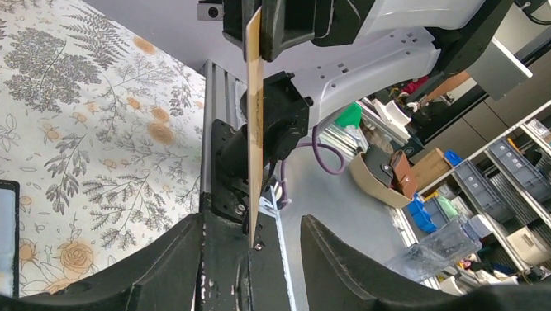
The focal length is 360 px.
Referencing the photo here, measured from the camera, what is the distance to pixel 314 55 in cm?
74.0

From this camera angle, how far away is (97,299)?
59 millimetres

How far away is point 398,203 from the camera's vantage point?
0.86 meters

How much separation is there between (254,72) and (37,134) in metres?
0.30

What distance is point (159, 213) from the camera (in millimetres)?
375

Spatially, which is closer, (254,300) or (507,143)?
(254,300)

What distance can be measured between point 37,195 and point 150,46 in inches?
15.38

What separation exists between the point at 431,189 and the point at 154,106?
4.39 meters

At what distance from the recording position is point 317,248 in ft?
0.34

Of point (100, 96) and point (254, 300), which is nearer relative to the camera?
point (254, 300)

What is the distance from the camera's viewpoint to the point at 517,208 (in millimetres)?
3540

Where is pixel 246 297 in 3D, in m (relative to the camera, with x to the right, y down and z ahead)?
(-0.032, 0.154, 0.374)

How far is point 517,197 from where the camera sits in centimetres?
360.3

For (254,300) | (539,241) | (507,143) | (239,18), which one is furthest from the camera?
(507,143)

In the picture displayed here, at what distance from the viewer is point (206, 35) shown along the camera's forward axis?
0.71m

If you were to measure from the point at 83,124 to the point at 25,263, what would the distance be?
0.18 metres

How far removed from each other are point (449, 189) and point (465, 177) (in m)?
0.21

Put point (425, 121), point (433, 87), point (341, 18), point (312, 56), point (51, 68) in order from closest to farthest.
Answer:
1. point (341, 18)
2. point (51, 68)
3. point (312, 56)
4. point (433, 87)
5. point (425, 121)

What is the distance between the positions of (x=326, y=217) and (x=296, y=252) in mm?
148

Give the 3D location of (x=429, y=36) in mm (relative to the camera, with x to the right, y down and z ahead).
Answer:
(198, -153, 476)

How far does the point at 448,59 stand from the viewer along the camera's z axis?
0.48m

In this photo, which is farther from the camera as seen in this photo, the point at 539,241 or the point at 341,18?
the point at 539,241

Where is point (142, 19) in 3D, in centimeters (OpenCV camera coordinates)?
(-25.1, -25.5, 66.6)
